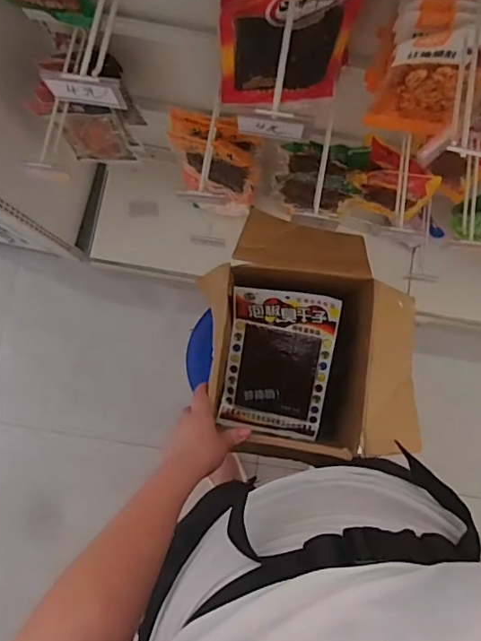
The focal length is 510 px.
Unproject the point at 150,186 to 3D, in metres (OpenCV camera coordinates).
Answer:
(-0.251, -0.379, 1.431)

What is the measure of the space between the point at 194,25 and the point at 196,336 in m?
0.626

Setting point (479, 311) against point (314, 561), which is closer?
point (314, 561)

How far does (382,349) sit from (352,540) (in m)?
0.400

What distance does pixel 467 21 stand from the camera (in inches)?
22.76

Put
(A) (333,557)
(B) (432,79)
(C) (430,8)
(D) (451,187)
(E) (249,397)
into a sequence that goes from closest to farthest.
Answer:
1. (A) (333,557)
2. (C) (430,8)
3. (B) (432,79)
4. (E) (249,397)
5. (D) (451,187)

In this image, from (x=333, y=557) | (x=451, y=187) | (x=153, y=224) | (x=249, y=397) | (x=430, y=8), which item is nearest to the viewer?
(x=333, y=557)

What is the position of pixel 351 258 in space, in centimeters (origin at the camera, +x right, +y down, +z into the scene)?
(16.6, -9.3, 74.5)

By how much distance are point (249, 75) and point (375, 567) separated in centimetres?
71.9

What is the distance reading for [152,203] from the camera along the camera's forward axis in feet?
4.772

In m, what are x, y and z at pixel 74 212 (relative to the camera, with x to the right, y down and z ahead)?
(-0.460, -0.305, 1.445)

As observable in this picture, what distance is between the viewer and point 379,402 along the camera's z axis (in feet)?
2.385

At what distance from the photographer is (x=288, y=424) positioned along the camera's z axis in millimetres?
862

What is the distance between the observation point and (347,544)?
1.212 feet

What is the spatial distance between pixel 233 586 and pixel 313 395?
480 mm

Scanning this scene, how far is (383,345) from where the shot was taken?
2.409 ft

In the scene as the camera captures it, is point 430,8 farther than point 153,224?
No

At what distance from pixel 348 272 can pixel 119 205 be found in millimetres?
923

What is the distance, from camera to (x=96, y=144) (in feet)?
3.373

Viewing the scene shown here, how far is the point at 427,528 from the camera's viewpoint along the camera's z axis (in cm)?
39.7

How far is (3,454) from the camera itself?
1.609 m

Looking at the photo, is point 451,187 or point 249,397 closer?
point 249,397

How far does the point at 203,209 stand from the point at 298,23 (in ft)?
2.519
